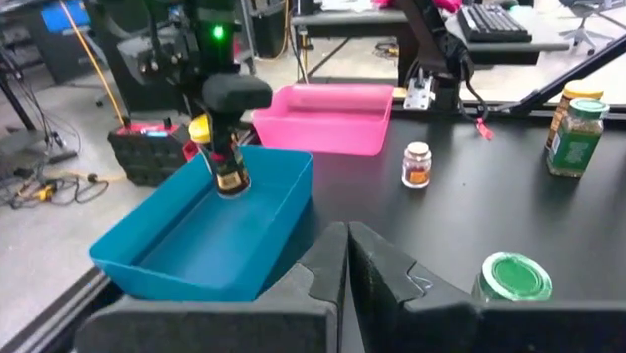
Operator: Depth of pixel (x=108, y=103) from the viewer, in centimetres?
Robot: Looks like 366.9 centimetres.
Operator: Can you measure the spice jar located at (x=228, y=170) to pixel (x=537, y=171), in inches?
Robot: Roughly 18.3 inches in a straight line.
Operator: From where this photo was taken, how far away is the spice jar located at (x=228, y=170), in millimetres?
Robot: Approximately 424 millimetres.
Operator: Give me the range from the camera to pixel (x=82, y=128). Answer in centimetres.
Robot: Estimated at 317.6 centimetres.
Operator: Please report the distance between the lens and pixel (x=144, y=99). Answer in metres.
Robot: The depth is 3.048 metres.
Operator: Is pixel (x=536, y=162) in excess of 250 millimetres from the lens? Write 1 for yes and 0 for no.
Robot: 1
